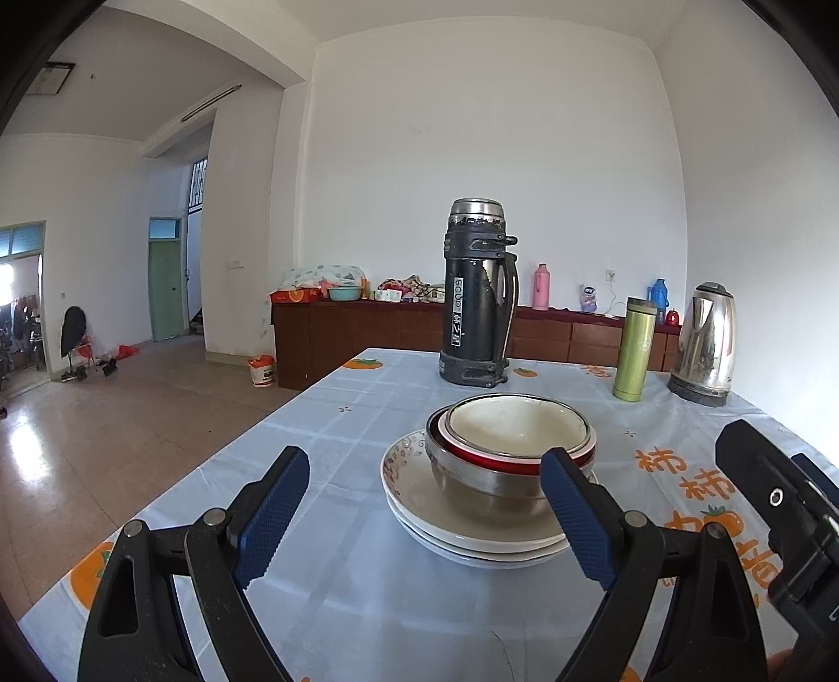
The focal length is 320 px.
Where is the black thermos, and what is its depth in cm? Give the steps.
Location: (477, 294)
Endpoints: (444, 291), (518, 294)
Apparent size = √((518 - 444)² + (294 - 291)²) = 74 px
Real size ≈ 12.8 cm
Depth = focal length · real size / apparent size = 320 · 12.8 / 74 = 55.4 cm
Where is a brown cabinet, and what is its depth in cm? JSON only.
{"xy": [367, 331], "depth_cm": 243.4}
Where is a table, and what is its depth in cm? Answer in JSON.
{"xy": [367, 588], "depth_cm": 17.4}
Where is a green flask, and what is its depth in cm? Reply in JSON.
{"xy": [635, 349], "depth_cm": 48.4}
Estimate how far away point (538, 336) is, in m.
2.161
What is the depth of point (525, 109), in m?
2.031
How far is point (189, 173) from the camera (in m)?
4.115
